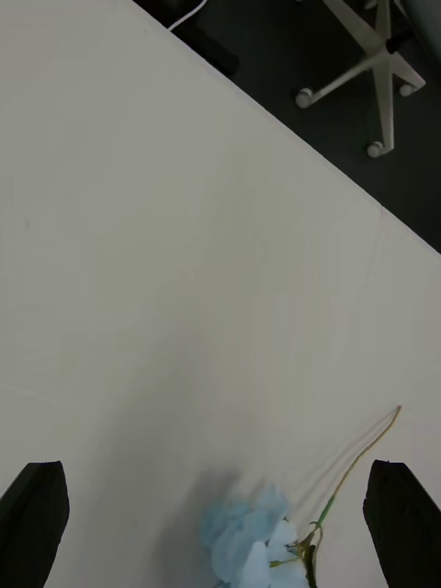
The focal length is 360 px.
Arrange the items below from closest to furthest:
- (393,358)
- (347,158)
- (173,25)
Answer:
1. (393,358)
2. (173,25)
3. (347,158)

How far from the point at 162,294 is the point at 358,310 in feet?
0.73

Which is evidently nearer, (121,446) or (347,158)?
(121,446)

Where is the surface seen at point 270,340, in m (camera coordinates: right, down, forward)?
(0.048, 0.042, 0.332)

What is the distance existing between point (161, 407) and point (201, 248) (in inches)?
5.18

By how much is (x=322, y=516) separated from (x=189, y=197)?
33.5 cm

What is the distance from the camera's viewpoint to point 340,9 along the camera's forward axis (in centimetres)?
131.7

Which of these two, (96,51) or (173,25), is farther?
(173,25)

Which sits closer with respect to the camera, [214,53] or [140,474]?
[140,474]

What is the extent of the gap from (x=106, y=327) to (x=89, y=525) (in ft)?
0.46

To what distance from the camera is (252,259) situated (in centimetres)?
32.4

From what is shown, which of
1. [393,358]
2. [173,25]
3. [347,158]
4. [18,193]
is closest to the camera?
[18,193]

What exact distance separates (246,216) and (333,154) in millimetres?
1225

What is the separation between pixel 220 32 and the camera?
116.3 centimetres

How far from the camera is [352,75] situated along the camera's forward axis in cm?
130.0

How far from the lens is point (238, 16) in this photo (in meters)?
1.20

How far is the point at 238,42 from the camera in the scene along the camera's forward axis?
1.20m

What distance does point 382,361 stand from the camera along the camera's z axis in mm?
407

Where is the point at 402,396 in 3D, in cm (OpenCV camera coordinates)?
(21.8, 12.1, 42.4)

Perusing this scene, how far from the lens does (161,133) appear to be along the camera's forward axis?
0.28 m

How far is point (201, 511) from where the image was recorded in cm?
29.5

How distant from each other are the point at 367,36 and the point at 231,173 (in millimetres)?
1426

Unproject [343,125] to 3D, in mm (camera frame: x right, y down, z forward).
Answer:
(486, -660, 1396)
